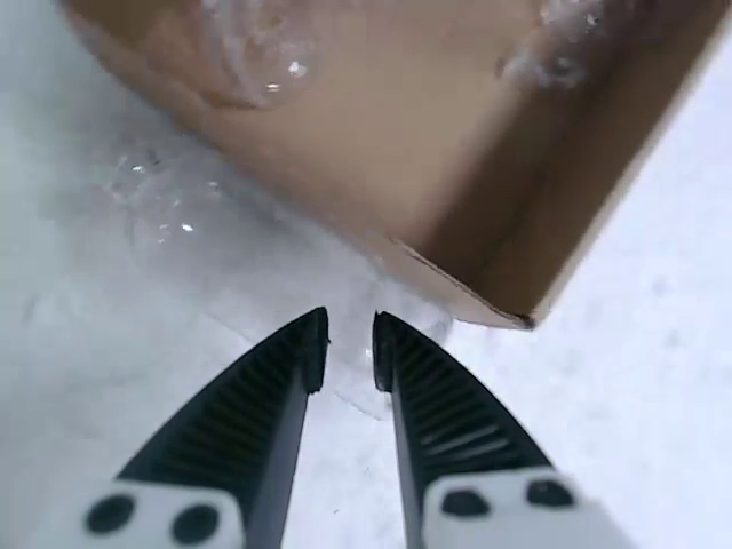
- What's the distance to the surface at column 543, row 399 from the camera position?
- approximately 19.6 centimetres
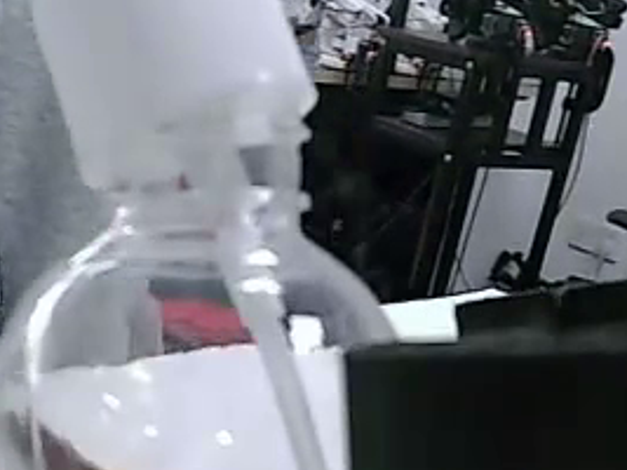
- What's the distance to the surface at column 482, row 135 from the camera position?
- approximately 186.1 centimetres
